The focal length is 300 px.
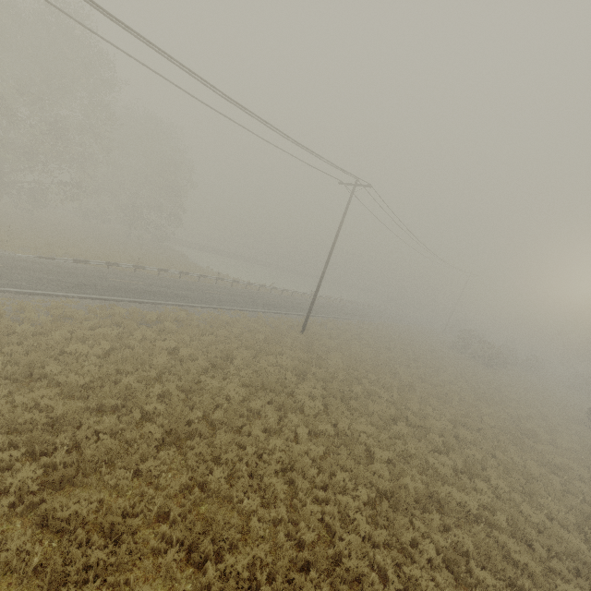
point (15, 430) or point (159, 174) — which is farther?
point (159, 174)

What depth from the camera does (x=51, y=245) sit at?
78.4ft

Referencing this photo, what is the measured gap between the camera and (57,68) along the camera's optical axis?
22.4 meters

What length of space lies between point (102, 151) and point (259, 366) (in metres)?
25.6

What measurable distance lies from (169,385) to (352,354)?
15.0 metres

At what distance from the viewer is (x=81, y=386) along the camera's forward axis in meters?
9.18

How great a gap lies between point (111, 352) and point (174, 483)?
6897mm

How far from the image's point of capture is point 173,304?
19.8m

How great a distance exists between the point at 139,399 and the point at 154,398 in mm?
676

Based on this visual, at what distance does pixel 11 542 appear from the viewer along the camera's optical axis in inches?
184

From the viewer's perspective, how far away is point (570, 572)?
8.43 meters

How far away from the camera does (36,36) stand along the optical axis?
21.9 metres

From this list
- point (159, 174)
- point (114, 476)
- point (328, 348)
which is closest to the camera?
point (114, 476)

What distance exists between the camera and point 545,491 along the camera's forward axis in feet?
37.4

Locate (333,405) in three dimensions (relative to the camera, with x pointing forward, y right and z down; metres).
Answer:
(12.77, 1.66, 4.77)

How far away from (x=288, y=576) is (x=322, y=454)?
3880mm

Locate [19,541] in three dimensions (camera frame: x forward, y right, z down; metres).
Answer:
(4.70, -4.38, 3.91)

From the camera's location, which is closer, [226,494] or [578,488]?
[226,494]

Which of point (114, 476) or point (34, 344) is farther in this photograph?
point (34, 344)

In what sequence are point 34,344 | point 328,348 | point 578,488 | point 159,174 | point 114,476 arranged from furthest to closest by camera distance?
point 159,174 → point 328,348 → point 578,488 → point 34,344 → point 114,476
